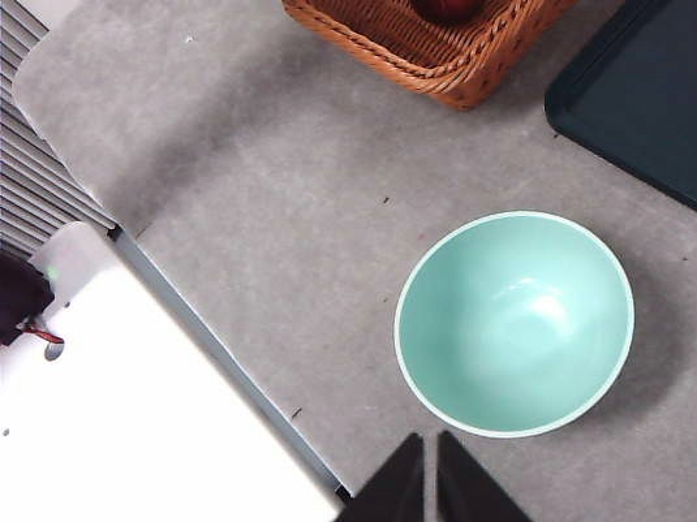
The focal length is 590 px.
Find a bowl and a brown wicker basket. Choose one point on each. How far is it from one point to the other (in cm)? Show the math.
Bowl: at (513, 322), depth ~ 35.0 cm
Brown wicker basket: at (452, 64), depth ~ 35.2 cm
Difference in the image plane ~ 15.9 cm
Depth difference = 35.2 - 35.0 = 0.2 cm
Straight-line distance = sqrt(difference in the image plane**2 + depth difference**2) = sqrt(15.9**2 + 0.2**2) = 15.9 cm
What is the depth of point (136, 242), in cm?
47.6
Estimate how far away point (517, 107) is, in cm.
40.5
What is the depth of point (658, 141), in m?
0.358
